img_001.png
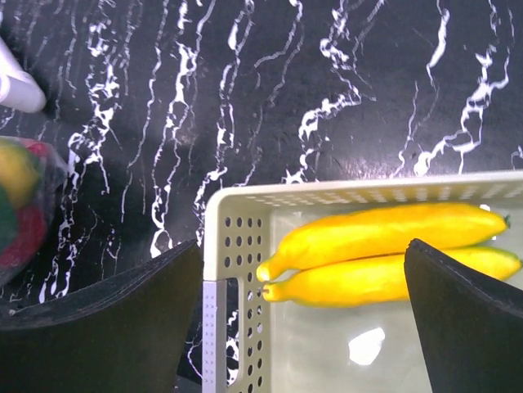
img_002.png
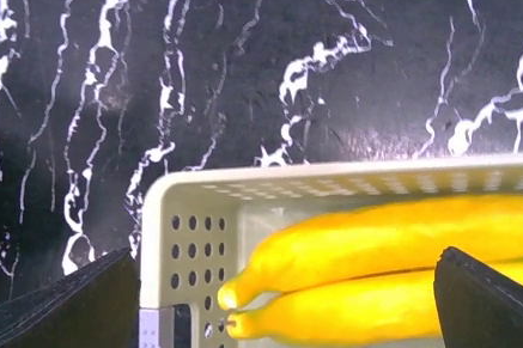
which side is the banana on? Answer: right
